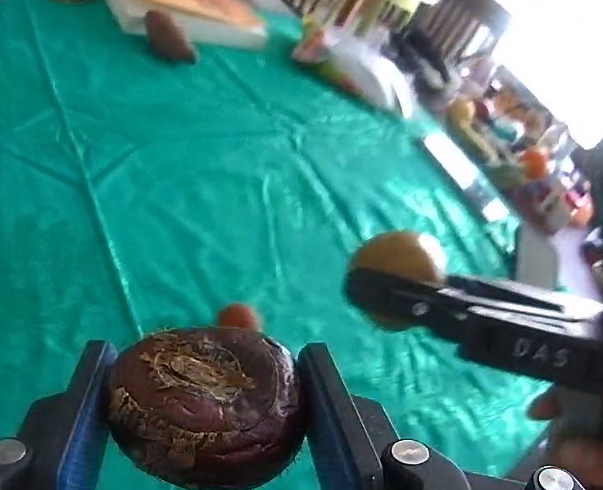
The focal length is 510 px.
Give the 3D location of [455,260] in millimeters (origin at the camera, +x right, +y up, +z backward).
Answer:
(174, -18, -553)

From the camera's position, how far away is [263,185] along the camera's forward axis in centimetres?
45.8

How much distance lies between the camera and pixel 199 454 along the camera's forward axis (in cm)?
8.9

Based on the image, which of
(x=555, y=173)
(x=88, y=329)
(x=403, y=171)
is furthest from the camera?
(x=555, y=173)

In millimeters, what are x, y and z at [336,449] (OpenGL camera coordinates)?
(7, -37, -86)

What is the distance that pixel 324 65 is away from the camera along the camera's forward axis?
0.682m

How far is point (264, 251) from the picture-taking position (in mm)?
401

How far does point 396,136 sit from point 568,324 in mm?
541

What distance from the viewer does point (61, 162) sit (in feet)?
1.147

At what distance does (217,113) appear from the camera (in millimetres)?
499

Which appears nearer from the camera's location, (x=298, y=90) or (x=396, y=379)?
(x=396, y=379)

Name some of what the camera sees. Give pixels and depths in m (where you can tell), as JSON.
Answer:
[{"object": "small orange fruit", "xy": [238, 316]}, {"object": "brown oval fruit", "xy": [170, 36], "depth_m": 0.513}, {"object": "wrinkled dark purple fruit", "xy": [203, 421], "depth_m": 0.093}, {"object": "book", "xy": [203, 3], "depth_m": 0.612}]

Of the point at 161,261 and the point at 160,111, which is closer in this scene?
the point at 161,261

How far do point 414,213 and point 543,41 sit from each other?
10.187 feet

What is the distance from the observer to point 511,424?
0.426 m

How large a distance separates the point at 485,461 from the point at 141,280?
313 mm

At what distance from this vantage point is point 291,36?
2.501 feet

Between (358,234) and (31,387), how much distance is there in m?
0.329
